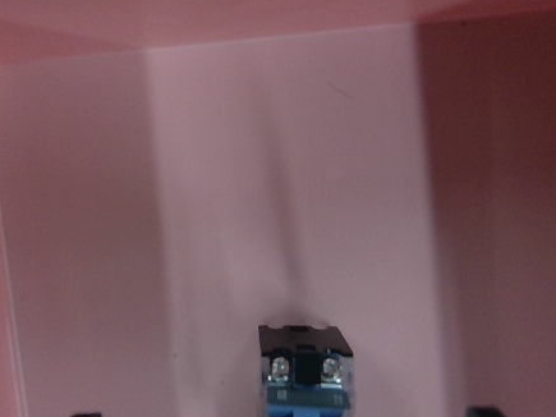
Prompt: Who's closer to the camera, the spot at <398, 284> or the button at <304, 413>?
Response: The button at <304, 413> sits closer.

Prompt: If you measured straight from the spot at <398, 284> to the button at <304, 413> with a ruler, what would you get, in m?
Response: Roughly 0.062 meters.

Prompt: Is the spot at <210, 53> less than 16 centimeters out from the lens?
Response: no

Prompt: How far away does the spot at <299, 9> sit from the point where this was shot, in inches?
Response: The camera is 7.3 inches from the spot at <299, 9>.

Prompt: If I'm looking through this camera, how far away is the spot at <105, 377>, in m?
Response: Somewhere near 0.217 meters.

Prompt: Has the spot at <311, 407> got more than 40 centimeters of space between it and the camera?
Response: no

